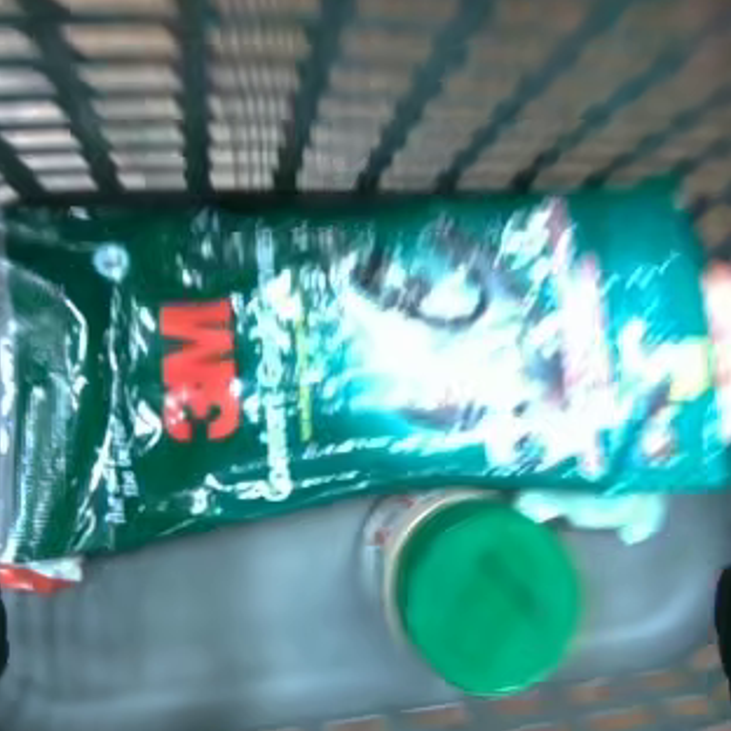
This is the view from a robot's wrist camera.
The broad green lid at [488, 575] — how wide is it in reality? A rough figure will do.

0.07 meters

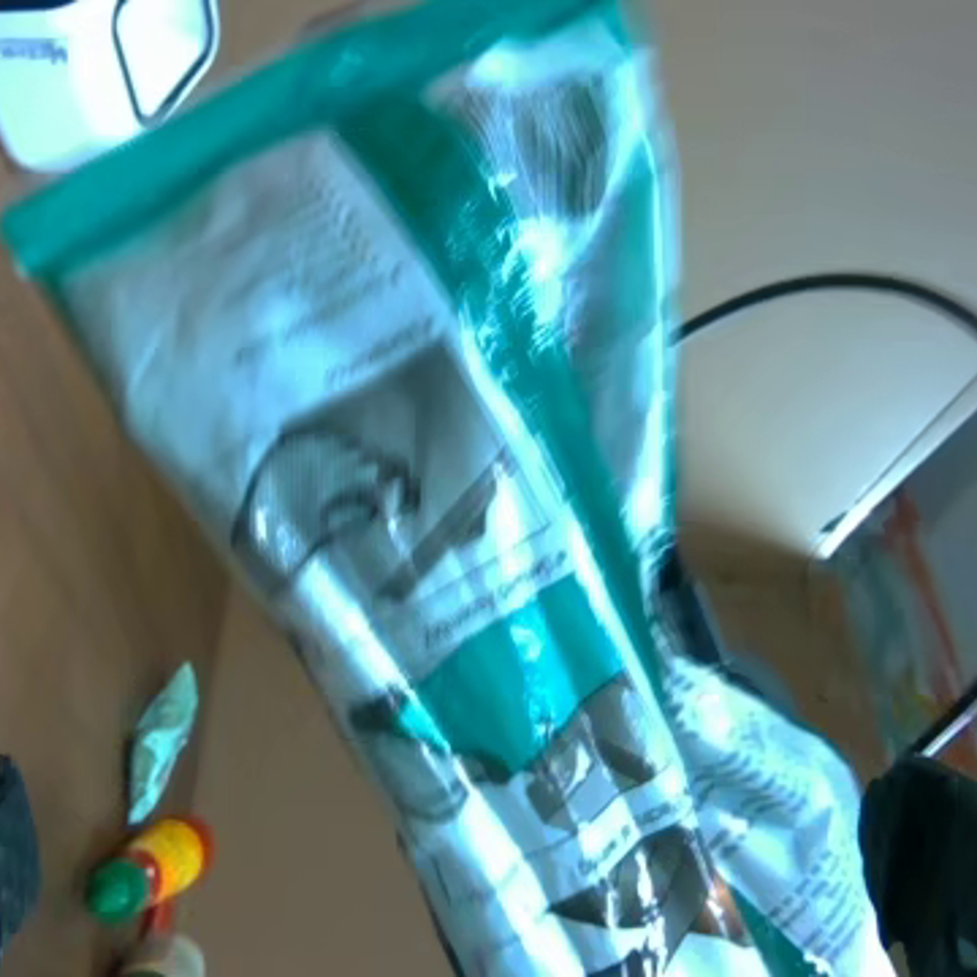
The bottle at [153, 869] — how wide is it in reality? A rough figure will do.

0.05 meters

